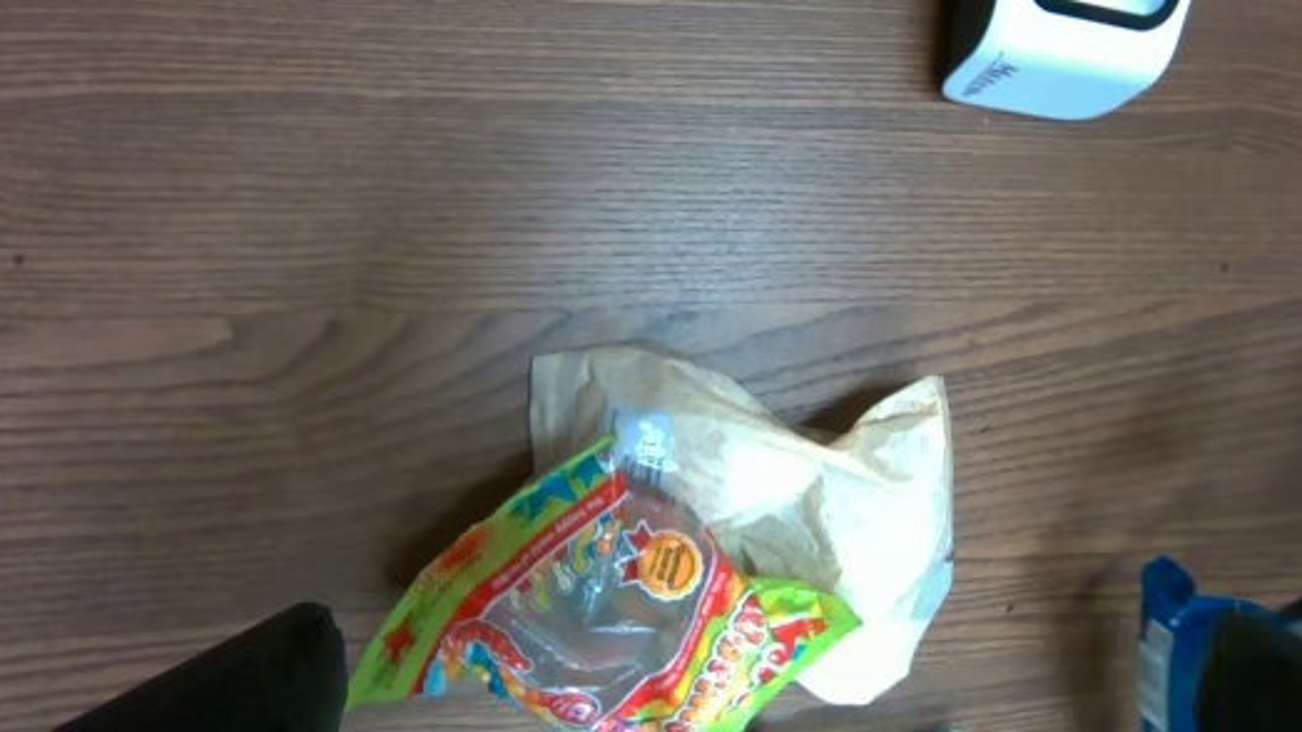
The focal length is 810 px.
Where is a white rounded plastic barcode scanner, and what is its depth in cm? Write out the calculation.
Location: (1071, 13)
Edge pixels: (954, 17), (1183, 17)
Size in the image = 1183 - 954 = 229 px
Real size ≈ 9.5 cm
Distance from the camera = focal length * real size / size in the image = 810 * 9.5 / 229 = 33.6 cm
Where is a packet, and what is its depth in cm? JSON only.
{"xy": [586, 608], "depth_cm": 29.2}
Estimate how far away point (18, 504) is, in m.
0.307
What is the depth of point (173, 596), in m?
0.321
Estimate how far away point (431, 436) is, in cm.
34.1
